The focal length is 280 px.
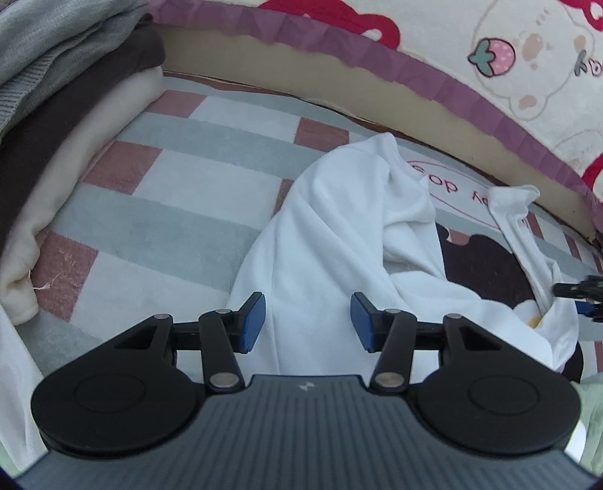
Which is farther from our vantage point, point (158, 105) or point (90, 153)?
point (158, 105)

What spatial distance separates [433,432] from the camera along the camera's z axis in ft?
0.141

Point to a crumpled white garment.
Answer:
(339, 241)

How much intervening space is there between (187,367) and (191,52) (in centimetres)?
41.2

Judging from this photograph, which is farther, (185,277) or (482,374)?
(185,277)

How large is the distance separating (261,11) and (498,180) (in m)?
0.483

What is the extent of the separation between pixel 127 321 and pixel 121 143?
0.206 m

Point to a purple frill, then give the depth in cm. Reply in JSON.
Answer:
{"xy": [415, 72], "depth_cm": 32.7}

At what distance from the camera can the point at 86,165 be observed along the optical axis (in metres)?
0.220

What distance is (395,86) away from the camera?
351 millimetres

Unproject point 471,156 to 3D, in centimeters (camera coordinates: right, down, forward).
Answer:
(28.5, -12.7, 41.2)

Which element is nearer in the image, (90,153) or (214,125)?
(90,153)

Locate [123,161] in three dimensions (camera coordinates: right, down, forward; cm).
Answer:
(-19.2, -7.3, 25.1)

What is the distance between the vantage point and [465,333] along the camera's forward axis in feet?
0.265

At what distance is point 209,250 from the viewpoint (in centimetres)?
22.4

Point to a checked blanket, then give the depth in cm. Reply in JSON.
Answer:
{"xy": [181, 196], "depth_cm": 24.6}

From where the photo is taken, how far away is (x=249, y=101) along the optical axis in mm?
361

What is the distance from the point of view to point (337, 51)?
32.4 cm

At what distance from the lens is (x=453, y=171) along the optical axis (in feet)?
1.307

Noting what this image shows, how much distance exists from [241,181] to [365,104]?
0.772ft
